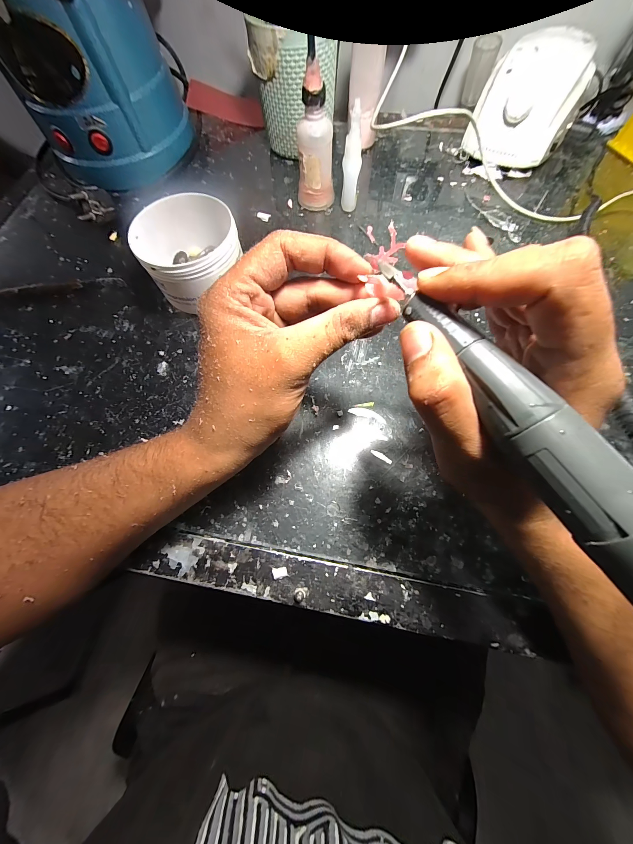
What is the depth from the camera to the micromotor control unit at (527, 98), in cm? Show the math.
Opposite edges: (565, 26), (500, 168)
Real span parallel to the image plane ≈ 18.7 cm
Span in pixels = √((565 − 500)² + (168 − 26)²) = 156 px
Focal length ≈ 280 px
Distance = focal length × real span ÷ span in pixels = 280 × 18.7 ÷ 156 = 33.6 cm
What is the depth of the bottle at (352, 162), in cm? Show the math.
Opposite edges: (359, 98), (344, 212)
Real span parallel to the image plane ≈ 12.3 cm
Span in pixels = √((359 − 344)² + (212 − 98)²) = 115 px
Distance = focal length × real span ÷ span in pixels = 280 × 12.3 ÷ 115 = 29.9 cm
